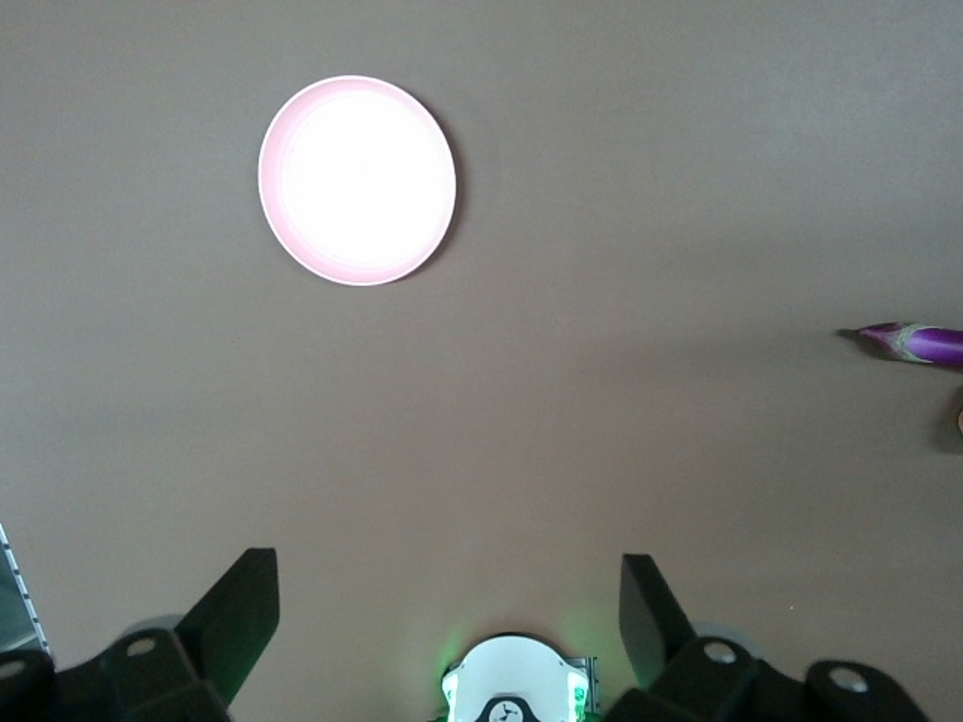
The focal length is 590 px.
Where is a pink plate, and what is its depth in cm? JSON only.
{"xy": [355, 169], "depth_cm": 58.2}
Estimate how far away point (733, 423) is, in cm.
63.8
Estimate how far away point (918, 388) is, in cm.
61.2
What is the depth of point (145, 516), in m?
0.730
